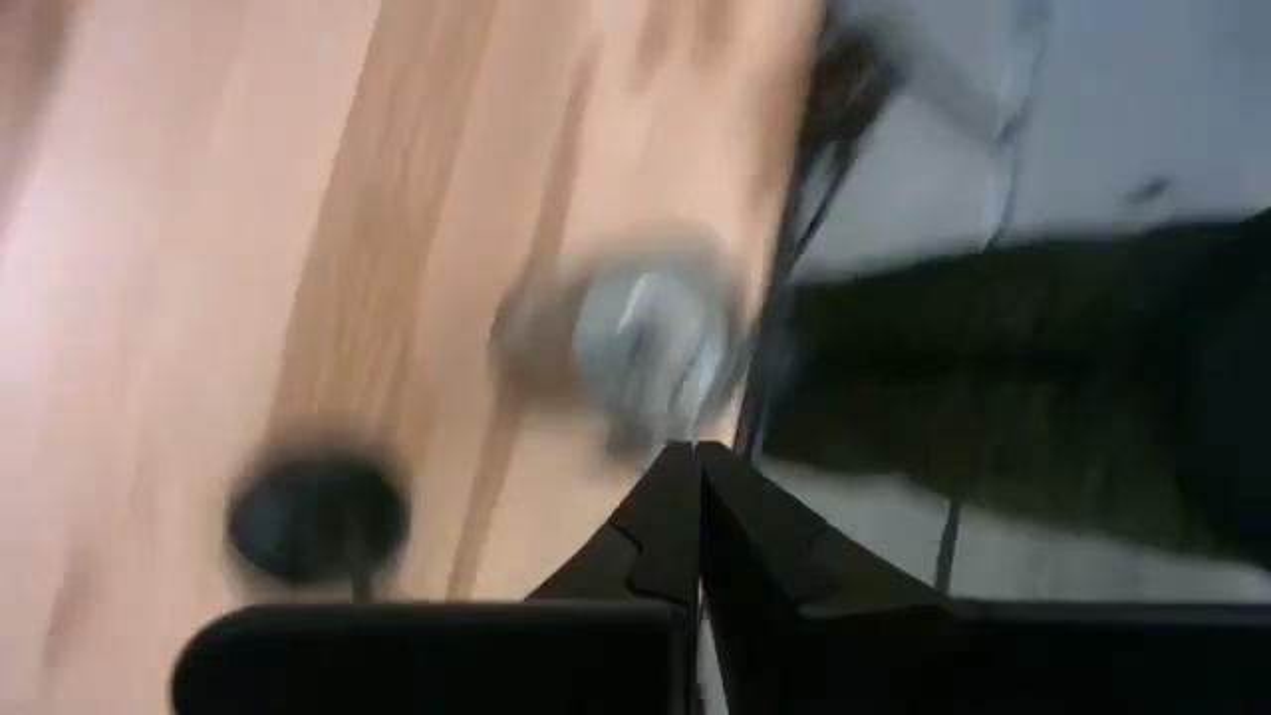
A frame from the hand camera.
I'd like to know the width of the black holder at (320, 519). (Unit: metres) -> approx. 0.068 metres
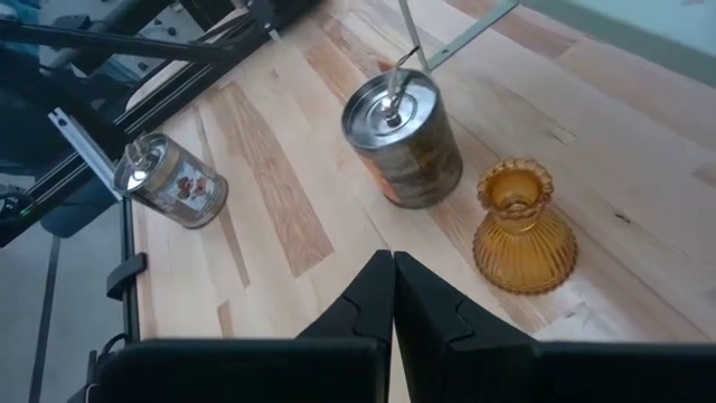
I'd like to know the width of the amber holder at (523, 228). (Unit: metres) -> approx. 0.061 metres
